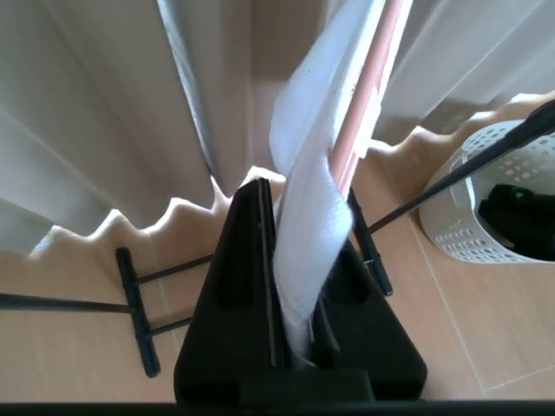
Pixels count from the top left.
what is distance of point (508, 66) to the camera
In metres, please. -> 1.038
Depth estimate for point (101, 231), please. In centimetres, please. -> 122.9
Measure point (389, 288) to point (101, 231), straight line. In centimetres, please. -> 95.5
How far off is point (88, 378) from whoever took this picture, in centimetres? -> 109.5
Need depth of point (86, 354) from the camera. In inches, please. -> 44.0
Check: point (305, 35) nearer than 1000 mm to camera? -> yes
